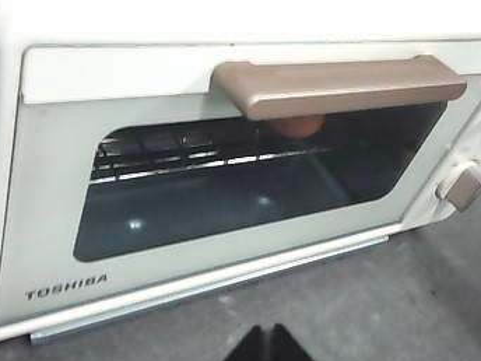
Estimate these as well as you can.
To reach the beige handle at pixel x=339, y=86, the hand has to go right.
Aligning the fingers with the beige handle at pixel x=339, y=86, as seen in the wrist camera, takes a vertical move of 0.018 metres up.
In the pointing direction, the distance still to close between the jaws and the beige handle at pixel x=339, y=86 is 0.164 metres.
